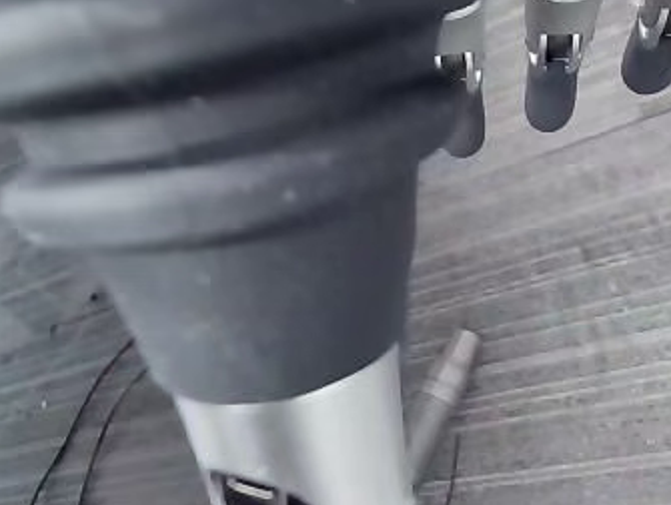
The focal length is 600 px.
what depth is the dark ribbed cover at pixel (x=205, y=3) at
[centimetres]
Around 4.7 centimetres

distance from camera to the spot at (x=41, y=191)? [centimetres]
Around 5.6 centimetres

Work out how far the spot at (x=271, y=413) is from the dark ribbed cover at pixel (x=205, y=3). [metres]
Around 0.039 metres

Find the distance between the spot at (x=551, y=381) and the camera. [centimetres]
Around 57.8 centimetres

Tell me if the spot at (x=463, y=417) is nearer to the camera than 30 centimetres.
Nope

